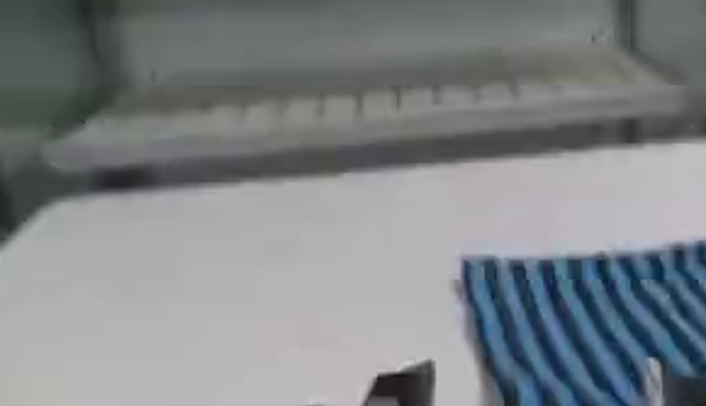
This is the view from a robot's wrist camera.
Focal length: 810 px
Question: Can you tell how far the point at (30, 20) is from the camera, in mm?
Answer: The camera is 1202 millimeters from the point at (30, 20).

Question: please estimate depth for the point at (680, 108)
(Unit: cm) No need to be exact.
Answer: About 109 centimeters from the camera.

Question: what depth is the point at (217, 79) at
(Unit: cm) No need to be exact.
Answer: Around 144 centimeters.

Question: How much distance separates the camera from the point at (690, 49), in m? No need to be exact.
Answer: Looks like 1.10 meters.

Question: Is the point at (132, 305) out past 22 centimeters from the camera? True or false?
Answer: true

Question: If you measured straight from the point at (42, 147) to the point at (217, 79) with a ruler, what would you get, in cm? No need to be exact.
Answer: I get 35 centimeters.

